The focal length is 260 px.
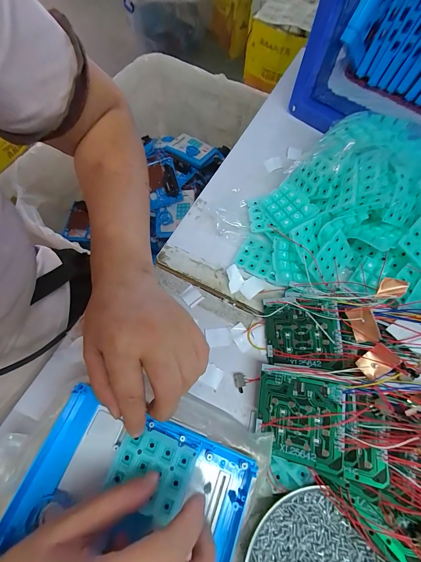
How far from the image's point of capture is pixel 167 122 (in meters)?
1.150

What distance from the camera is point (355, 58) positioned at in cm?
43.3

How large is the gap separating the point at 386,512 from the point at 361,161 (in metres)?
0.321

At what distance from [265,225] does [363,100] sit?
336 millimetres

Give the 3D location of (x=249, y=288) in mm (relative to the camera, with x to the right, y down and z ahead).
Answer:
(45, 9, 302)

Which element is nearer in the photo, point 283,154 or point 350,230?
point 350,230

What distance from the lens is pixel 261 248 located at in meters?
0.322

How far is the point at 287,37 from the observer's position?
3.567 feet

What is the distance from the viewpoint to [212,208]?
1.153 feet

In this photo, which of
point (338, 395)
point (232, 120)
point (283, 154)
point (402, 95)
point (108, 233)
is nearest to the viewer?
point (338, 395)

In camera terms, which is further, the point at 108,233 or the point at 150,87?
the point at 150,87

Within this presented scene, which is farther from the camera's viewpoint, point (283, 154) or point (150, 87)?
point (150, 87)

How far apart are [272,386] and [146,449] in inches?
4.76

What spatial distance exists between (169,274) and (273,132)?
29.9 cm

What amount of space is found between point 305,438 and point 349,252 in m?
0.208

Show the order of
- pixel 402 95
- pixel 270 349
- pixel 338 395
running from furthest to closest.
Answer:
1. pixel 402 95
2. pixel 270 349
3. pixel 338 395

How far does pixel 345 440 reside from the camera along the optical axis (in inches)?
8.28

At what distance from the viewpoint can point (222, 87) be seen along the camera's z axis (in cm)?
93.0

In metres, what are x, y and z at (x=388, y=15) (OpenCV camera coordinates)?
(0.277, -0.411, 0.406)

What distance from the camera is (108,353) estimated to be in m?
0.181

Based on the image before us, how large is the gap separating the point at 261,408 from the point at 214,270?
155 millimetres

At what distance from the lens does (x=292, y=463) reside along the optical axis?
22.7 cm

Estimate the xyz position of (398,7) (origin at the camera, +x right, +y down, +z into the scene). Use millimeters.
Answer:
(286, -416, 398)
